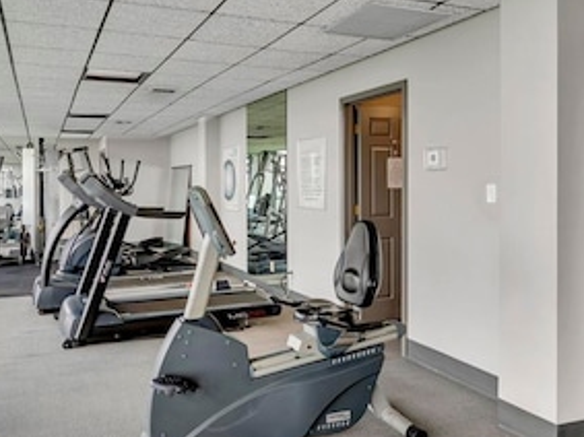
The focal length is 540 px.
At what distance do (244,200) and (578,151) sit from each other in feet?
17.8

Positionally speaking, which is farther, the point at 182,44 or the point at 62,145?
the point at 62,145

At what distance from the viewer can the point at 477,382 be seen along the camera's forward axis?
3851 mm

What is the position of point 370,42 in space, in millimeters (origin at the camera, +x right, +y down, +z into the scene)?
(591, -1387, 4232)

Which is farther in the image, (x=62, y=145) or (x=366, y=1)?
(x=62, y=145)

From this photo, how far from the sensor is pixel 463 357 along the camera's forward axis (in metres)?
3.99

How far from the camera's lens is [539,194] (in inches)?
116

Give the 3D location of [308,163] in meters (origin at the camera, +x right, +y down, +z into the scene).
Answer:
(0.15, -0.60, 5.81)

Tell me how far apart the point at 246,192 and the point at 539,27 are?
5.33 m

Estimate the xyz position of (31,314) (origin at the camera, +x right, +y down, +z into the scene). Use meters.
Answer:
(-2.82, 1.02, 5.69)

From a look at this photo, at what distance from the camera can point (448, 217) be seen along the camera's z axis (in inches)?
159

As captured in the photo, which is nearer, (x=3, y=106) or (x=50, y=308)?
(x=50, y=308)

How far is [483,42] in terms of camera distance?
3652 millimetres

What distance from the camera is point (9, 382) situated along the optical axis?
372cm

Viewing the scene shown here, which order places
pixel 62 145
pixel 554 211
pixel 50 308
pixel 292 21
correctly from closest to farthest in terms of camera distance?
pixel 554 211 → pixel 292 21 → pixel 50 308 → pixel 62 145

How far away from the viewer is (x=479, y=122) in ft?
12.2

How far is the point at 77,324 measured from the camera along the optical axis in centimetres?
453

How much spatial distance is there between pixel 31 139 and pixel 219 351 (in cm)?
1080

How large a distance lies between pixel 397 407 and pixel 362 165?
2370 millimetres

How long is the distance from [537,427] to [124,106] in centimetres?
606

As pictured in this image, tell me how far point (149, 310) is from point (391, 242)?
2404 mm

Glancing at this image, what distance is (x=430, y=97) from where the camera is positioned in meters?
4.13

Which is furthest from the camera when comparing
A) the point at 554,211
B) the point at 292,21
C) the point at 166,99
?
the point at 166,99
